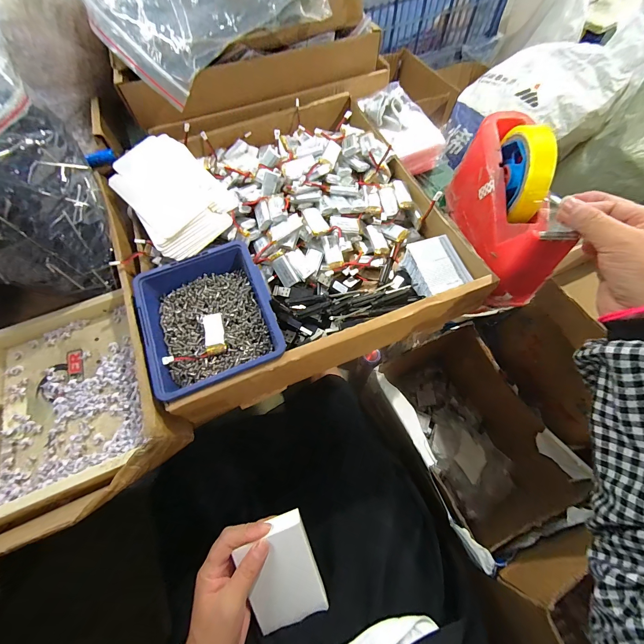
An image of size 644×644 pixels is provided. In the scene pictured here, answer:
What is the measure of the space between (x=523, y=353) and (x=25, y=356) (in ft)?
2.906

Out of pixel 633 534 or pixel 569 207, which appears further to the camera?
pixel 569 207

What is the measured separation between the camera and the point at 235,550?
29.5cm

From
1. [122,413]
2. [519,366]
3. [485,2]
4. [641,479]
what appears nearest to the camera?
[641,479]

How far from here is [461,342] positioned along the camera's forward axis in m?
0.833

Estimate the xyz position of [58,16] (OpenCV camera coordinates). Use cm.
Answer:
(-34.0, -39.5, 39.0)

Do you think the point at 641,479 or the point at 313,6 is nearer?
the point at 641,479

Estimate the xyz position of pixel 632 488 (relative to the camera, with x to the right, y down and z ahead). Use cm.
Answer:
(21.7, 11.6, 21.1)

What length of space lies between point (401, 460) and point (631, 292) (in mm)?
523

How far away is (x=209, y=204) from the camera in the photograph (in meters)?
0.345

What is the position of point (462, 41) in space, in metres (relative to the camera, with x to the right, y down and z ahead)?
(0.566, -1.130, 1.213)

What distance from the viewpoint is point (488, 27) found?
47.92 inches

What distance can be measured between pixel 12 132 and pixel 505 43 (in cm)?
177.2

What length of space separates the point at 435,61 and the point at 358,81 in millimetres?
1106

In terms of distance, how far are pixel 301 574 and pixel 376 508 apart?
0.145 meters

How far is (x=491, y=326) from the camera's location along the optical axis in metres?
0.780

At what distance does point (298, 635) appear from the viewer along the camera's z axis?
0.300 m

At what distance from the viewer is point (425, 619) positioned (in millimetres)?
302

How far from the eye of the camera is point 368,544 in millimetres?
369

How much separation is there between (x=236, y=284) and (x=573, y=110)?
1074 mm

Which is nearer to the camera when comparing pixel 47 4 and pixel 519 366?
pixel 47 4

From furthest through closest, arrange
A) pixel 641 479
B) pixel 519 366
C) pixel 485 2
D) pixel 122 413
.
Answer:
pixel 485 2 > pixel 519 366 > pixel 122 413 > pixel 641 479

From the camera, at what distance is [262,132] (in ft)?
1.473
